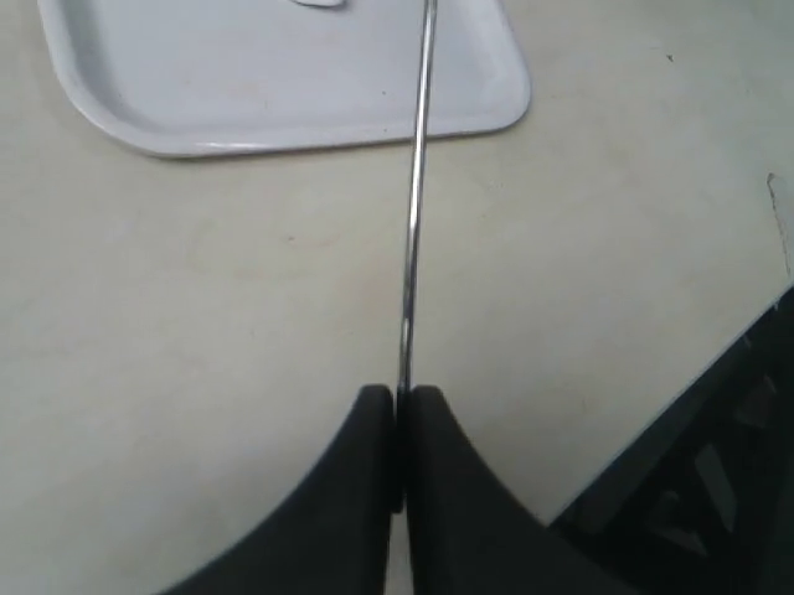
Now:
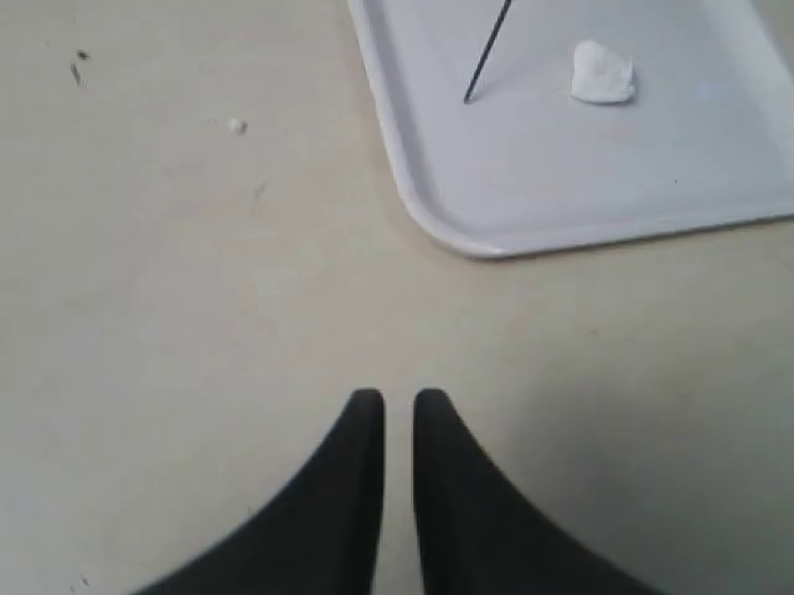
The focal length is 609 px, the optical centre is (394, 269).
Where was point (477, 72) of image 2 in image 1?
out of view
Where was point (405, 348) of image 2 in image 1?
[63, 259]
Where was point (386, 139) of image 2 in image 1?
[43, 9]
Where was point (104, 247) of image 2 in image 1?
out of view
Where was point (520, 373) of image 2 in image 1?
[206, 283]
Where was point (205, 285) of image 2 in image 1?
out of view
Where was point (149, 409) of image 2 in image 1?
out of view
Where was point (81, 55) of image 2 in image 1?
out of view
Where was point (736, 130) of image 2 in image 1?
[444, 46]
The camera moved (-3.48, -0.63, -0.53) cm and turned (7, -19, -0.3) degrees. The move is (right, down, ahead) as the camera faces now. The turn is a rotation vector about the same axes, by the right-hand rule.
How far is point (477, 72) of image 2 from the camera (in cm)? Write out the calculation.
Same point in image 1: out of view, so can't triangulate
Depth ~ 24.3 cm
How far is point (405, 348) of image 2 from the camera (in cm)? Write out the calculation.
Same point in image 1: (63, 259)
Lens distortion: small
With the camera's turn undone = (63, 259) rotated by (-7, 19, 0.3) degrees = (291, 330)
Disparity in x = 291 - 405 = -114 px
Pixels from centre = 291 - 394 = -103 px
Depth = (focal length * move right - pixels from centre * move ahead) / disparity = (609 * (-3.48) - (-103) * (-0.53)) / (-114) = (-2119.32 - 54.59) / (-114) = -2173.91 / (-114) = 19.1 cm
